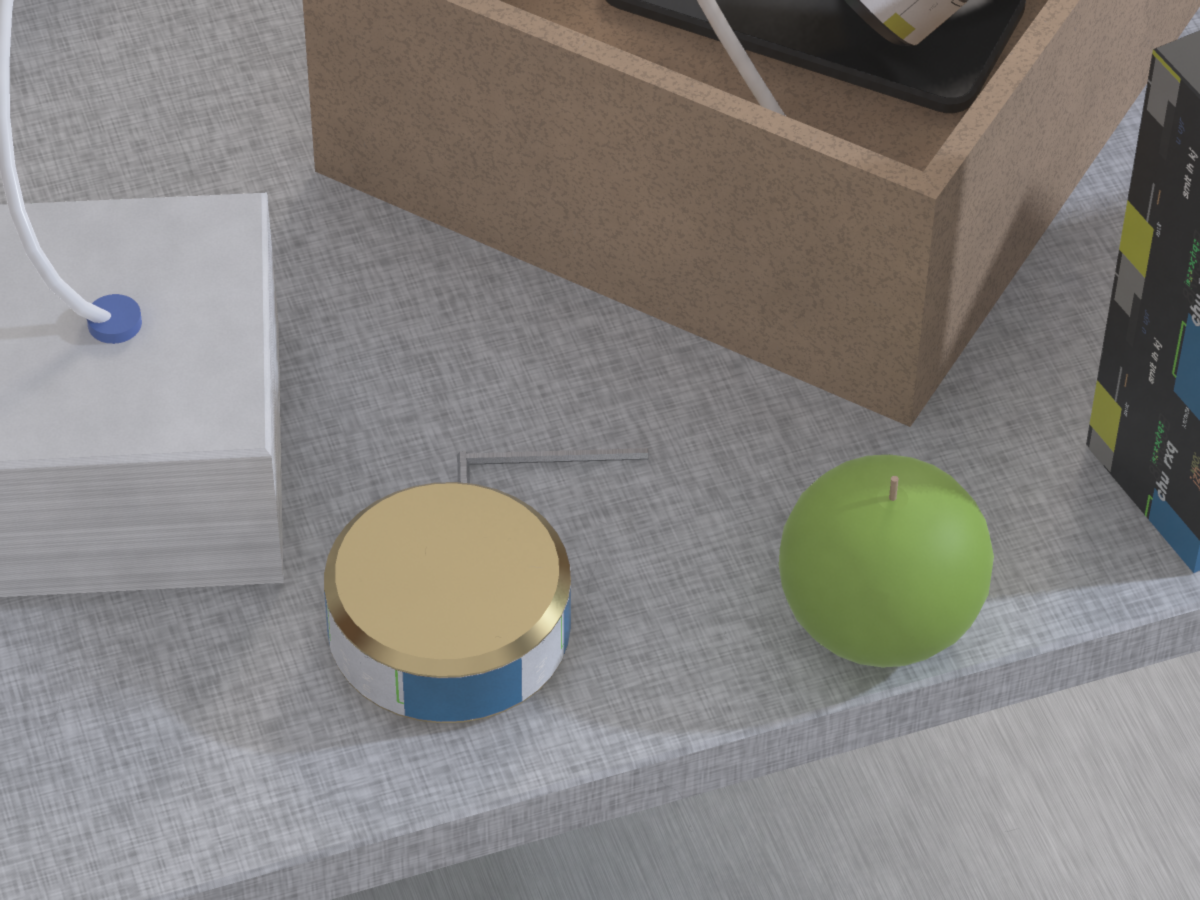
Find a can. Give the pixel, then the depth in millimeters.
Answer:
[448, 602], 1247 millimeters

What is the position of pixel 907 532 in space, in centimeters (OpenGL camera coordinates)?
(10.3, -2.8, -122.8)

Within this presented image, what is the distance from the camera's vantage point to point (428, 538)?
4.149ft

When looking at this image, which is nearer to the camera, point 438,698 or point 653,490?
point 438,698

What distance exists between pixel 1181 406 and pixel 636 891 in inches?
40.58

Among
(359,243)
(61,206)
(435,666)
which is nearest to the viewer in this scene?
(435,666)

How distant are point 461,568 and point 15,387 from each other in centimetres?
16.5

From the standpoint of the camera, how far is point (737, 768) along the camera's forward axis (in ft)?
4.163

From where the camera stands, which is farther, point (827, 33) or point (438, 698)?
point (827, 33)

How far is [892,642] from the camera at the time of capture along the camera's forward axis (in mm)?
1237

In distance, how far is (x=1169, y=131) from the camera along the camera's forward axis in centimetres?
119.8

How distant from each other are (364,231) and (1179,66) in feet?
1.182

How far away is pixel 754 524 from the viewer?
4.314 ft

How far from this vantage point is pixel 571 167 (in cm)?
134.4

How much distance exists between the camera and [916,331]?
1.306 m

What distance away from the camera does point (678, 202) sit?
132.6cm

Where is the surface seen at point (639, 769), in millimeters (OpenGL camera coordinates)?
(13, -109, -1249)

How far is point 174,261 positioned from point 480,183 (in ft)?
0.454
